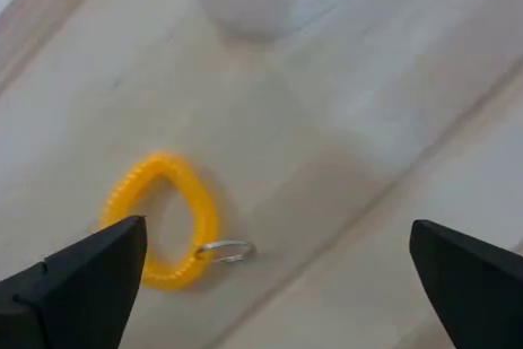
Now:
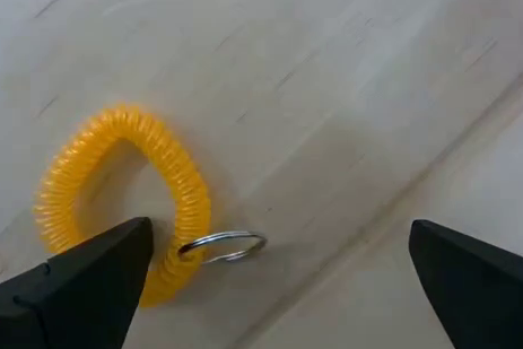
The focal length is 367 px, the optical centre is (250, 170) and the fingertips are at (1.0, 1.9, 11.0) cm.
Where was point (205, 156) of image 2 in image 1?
[217, 185]
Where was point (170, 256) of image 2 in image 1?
[188, 256]
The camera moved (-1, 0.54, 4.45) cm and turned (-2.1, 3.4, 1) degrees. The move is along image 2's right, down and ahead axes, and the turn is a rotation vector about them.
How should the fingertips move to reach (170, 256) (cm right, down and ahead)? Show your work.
Same point in image 1: (188, 256)
Lens distortion: small
Without the rotation = (188, 256) rotated by (2.1, -3.4, -1) degrees = (167, 244)
Disparity in y = 244 - 256 = -12 px
Pixels from centre = 244 - 170 = 74 px
Depth = (focal length × move down - pixels from centre × move ahead) / disparity = (367 × 0.54 - 74 × 4.45) / (-12) = (198.18 - 329.3) / (-12) = -131.12 / (-12) = 10.9 cm
Right of the camera = (x - centre x) × depth / focal length = (170 - 250) × 10.9 / 367 = -2.4 cm
Down from the camera = (y - centre y) × depth / focal length = (256 - 170) × 10.9 / 367 = 2.6 cm
Offset = (right, down, depth) - fingertips = (-2.4, 2.6, 10.9) - (1.0, 1.9, 11.0) = (-3.4, 0.7, -0.1) cm
Would closing now pinch that exact spot? maybe
